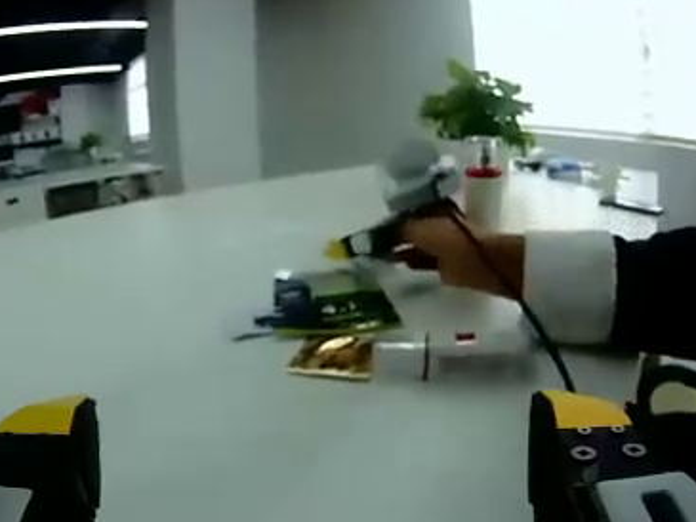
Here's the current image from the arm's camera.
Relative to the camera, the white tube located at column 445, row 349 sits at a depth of 28.6 centimetres.
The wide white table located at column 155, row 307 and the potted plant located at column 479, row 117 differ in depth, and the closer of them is the wide white table.
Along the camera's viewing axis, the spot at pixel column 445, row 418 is 25.5 centimetres out.
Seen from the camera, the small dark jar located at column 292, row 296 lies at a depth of 43.8 centimetres.
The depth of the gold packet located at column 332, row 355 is 32.9 centimetres.
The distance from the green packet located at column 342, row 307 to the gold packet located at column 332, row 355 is 8.4 centimetres.
